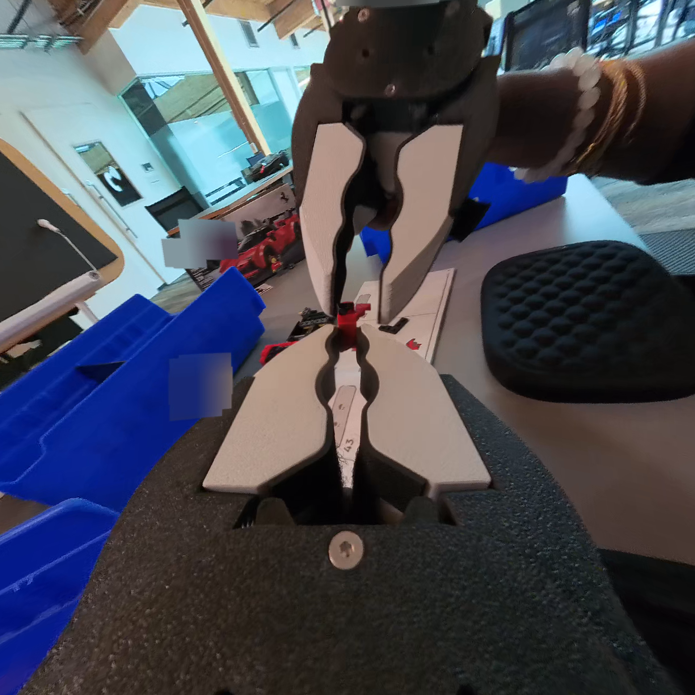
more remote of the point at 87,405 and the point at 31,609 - The point at 87,405
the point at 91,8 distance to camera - 3608 millimetres
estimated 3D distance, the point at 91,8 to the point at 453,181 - 6283 millimetres
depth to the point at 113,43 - 3859 millimetres
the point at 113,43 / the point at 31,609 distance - 6294 millimetres
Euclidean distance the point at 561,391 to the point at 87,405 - 340 millimetres
